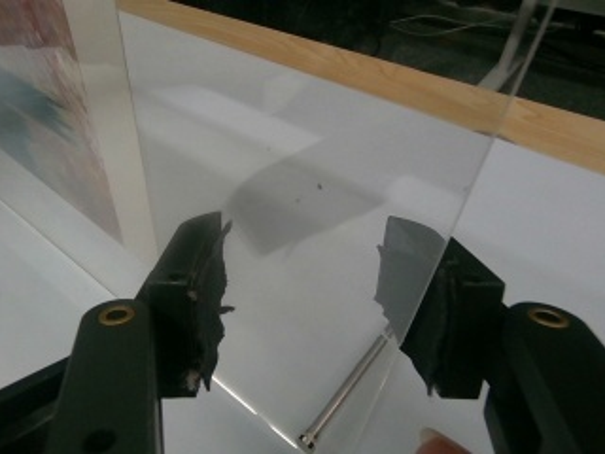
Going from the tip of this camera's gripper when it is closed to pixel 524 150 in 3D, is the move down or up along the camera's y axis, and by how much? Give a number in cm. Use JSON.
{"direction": "up", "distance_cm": 5.9}

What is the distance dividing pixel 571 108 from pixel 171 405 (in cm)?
173.8

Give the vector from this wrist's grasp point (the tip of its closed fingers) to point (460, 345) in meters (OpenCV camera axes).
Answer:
(0.031, 0.016, -0.032)

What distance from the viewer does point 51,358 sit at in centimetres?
18.6

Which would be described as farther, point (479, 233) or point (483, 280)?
point (479, 233)

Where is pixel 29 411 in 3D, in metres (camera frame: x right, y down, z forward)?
(-0.044, 0.030, 0.062)

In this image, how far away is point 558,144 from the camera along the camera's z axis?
32.8 centimetres

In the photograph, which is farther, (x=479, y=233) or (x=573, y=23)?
(x=573, y=23)

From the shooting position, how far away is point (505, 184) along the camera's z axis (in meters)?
0.270

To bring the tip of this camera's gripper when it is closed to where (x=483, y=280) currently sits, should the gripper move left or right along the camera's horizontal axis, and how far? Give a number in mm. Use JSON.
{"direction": "right", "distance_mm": 35}

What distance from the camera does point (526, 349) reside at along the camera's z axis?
6.7 centimetres

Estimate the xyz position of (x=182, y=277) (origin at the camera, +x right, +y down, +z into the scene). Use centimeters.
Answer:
(-2.3, 0.9, 7.6)

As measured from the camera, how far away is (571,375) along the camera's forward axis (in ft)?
0.203

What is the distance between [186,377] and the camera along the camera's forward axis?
80 millimetres

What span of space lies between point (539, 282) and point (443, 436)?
99mm

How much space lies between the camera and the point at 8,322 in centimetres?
19.7

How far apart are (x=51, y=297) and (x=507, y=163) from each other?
290 millimetres

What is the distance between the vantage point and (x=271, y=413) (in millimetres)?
171

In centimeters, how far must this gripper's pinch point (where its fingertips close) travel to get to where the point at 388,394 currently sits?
10.3

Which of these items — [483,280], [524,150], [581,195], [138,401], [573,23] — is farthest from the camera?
[573,23]

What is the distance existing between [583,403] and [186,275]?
0.064m

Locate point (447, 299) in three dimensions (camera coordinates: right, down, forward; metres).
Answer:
(0.027, 0.014, 0.080)

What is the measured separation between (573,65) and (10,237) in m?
2.026

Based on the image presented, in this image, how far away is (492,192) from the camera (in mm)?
265

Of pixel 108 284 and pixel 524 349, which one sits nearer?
pixel 524 349

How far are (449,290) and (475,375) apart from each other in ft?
0.060

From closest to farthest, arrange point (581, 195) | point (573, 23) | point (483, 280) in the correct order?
point (483, 280) < point (581, 195) < point (573, 23)
